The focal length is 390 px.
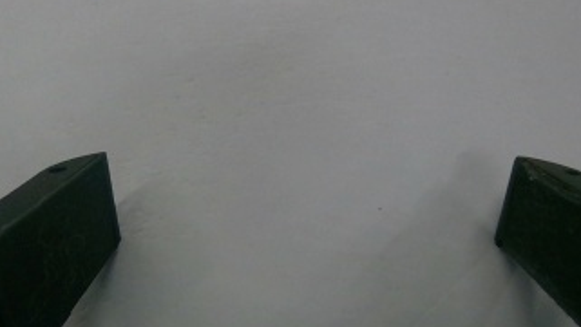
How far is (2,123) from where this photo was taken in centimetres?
10.8

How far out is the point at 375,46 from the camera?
0.13m

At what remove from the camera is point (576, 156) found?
0.11 metres

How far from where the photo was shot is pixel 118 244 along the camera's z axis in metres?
0.09

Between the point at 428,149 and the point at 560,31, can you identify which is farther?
the point at 560,31

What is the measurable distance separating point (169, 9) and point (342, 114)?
0.220ft

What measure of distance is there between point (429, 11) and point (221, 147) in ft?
0.27

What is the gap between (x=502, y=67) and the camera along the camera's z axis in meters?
0.12

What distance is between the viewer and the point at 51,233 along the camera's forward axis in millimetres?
65

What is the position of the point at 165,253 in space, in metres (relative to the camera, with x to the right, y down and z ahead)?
(-0.030, 0.022, 0.094)

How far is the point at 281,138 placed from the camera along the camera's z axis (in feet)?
0.36

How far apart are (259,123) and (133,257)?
4.8 cm

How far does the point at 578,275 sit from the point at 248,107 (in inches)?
3.33

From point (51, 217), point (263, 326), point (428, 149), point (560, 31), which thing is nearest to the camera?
point (51, 217)

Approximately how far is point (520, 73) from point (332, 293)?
0.296 feet

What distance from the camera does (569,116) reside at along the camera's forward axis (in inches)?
4.61

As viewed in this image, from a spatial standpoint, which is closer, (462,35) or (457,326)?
(457,326)

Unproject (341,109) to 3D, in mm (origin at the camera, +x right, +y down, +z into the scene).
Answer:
(14, -16, 115)

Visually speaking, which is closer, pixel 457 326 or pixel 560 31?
pixel 457 326

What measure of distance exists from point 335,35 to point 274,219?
2.54 inches

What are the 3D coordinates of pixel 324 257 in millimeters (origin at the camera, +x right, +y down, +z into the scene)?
(8, 23, 95)

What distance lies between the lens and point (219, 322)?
0.09 meters

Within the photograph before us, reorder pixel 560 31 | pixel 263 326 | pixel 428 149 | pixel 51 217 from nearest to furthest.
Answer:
pixel 51 217 → pixel 263 326 → pixel 428 149 → pixel 560 31
